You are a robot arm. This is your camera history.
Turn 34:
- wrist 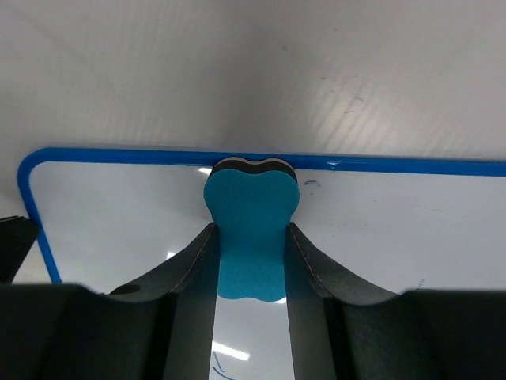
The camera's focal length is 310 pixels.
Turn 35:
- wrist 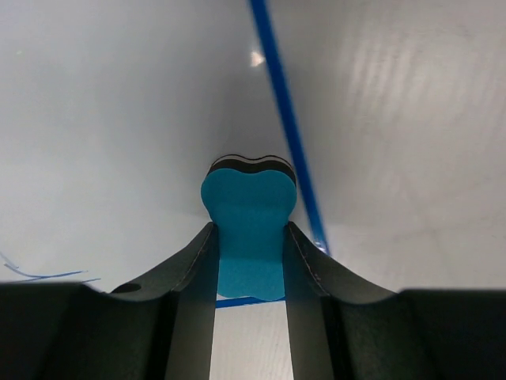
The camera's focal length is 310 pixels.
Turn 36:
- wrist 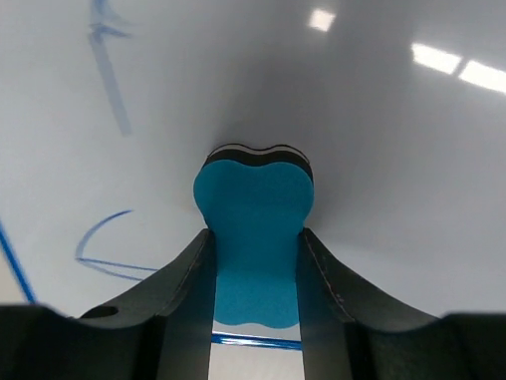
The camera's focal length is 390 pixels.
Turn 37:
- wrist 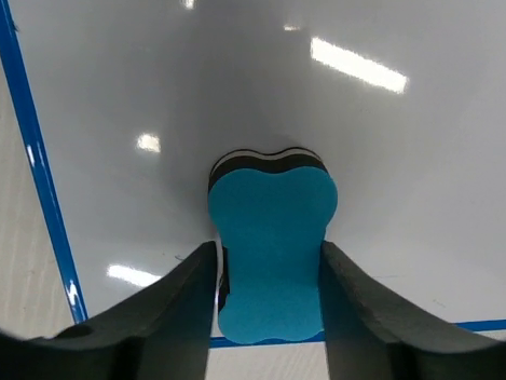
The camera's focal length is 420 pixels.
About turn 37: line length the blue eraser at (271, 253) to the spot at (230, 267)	14 mm
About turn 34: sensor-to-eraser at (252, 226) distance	135 mm
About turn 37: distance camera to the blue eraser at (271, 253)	136 mm
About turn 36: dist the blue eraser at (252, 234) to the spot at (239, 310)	34 mm
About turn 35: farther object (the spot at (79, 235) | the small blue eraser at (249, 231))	The spot at (79, 235)
